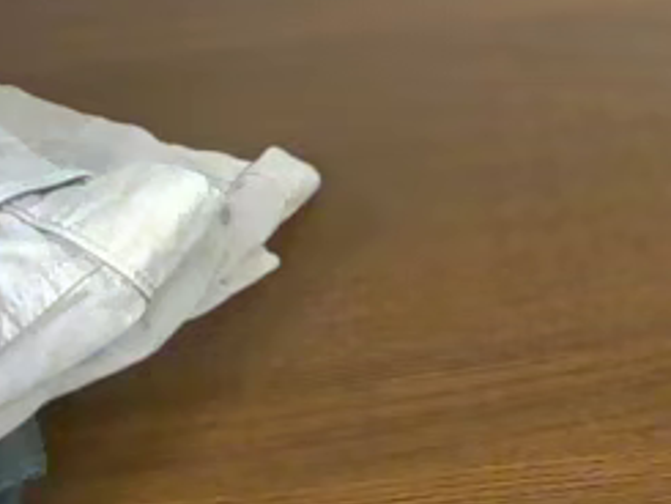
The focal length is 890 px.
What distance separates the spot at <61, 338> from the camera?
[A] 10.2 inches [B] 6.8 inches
[A]
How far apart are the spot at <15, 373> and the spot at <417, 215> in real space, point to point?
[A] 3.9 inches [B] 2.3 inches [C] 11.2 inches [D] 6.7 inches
[D]
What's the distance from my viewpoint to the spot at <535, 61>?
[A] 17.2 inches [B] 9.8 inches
[A]
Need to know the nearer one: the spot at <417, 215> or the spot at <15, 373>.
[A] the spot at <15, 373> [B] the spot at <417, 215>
[A]
